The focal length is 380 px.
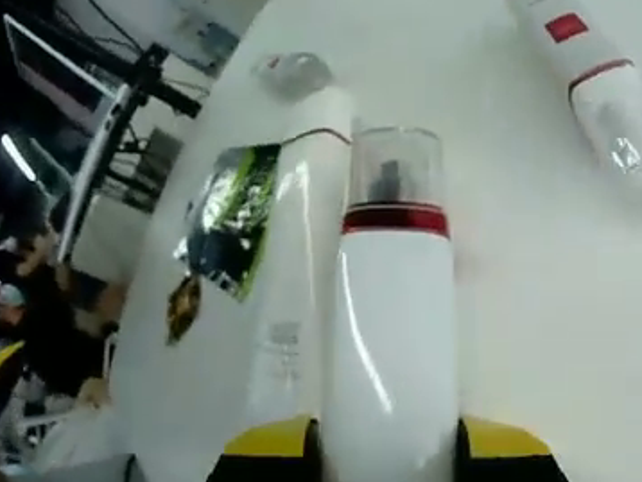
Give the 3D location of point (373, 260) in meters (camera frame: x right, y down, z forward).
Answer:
(0.015, 0.006, 0.108)

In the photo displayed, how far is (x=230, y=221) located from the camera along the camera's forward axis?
0.30m

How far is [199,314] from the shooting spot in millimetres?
297

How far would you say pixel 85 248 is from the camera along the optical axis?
1.63m

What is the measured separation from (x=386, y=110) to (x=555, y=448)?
7.52 inches

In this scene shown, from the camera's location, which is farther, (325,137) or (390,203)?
(325,137)

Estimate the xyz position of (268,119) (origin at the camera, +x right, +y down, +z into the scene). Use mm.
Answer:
(-51, -112, 338)

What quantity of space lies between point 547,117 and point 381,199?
0.279 ft

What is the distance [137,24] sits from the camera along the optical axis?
3085 mm

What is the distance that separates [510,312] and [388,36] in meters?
0.22

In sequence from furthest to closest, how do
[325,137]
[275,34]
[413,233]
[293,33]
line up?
[275,34] → [293,33] → [325,137] → [413,233]

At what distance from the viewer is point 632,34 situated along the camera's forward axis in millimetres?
108

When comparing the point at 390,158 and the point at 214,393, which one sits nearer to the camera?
the point at 390,158

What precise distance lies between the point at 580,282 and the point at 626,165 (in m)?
0.04

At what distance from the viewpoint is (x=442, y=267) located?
0.11 meters

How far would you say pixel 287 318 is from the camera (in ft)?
0.60

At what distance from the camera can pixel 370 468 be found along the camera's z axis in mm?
86

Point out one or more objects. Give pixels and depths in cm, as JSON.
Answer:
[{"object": "white bottle", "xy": [393, 395], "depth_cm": 9.2}, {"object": "white tube", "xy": [294, 282], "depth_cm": 18.7}]
